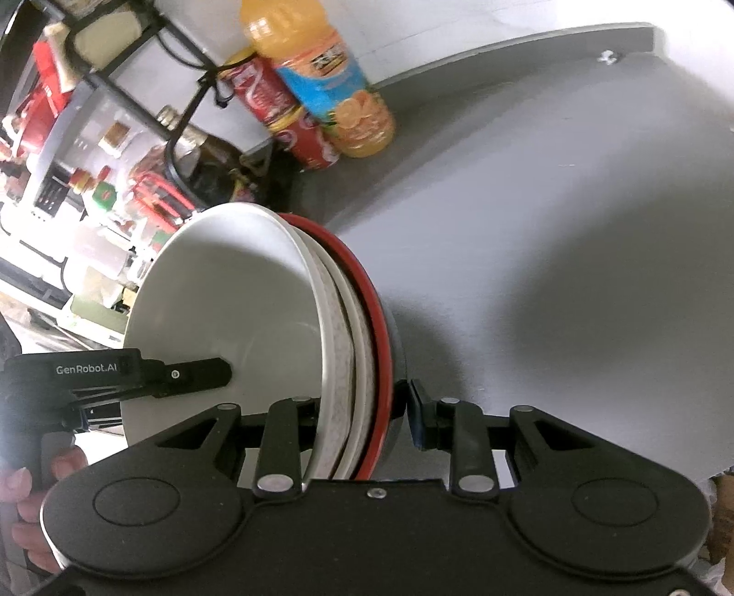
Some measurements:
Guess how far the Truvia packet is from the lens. not in this picture
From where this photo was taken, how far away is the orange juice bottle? 29.8 centimeters
